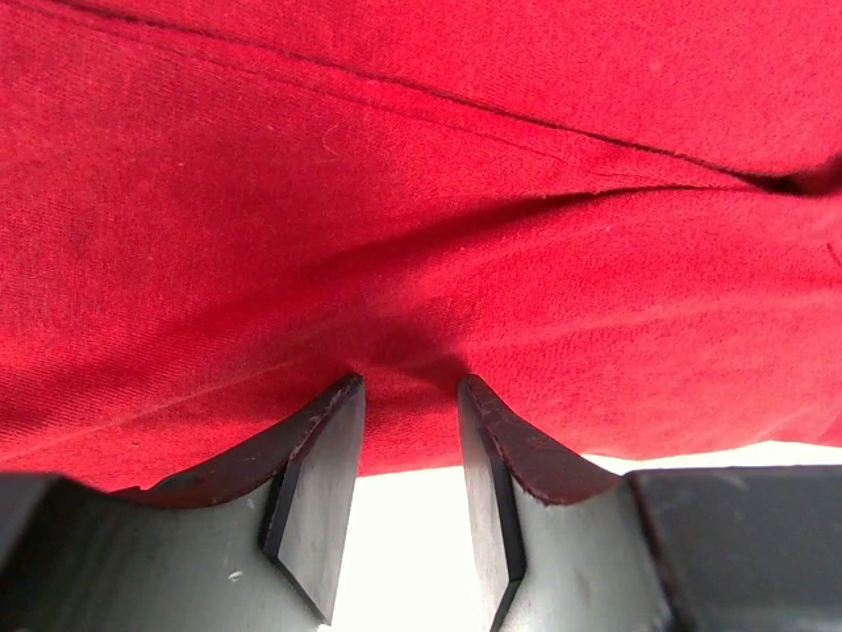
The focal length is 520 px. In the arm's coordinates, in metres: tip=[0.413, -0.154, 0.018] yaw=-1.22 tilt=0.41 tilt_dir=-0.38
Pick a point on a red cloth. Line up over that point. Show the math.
Red cloth: pixel (571, 203)
Spot straight below the gripper: (404, 379)
Offset right in the picture ≈ 0.040 m
Offset up in the picture ≈ 0.052 m
Picture right, in the arm's axes = (cos(yaw), sin(yaw)) = (cos(-1.22), sin(-1.22)) = (0.344, -0.939)
Picture up, in the arm's axes = (-sin(yaw), cos(yaw)) = (0.939, 0.344)
Move = offset right * picture right + offset up * picture up = 0.040 * (0.344, -0.939) + 0.052 * (0.939, 0.344) = (0.063, -0.020) m
New position = tip + move = (0.413, -0.154) + (0.063, -0.020) = (0.476, -0.174) m
Distance to move = sqrt(0.063^2 + (-0.020)^2) = 0.066 m
Lined up before moving (within 0.02 m)? 0.066 >= 0.02, so no
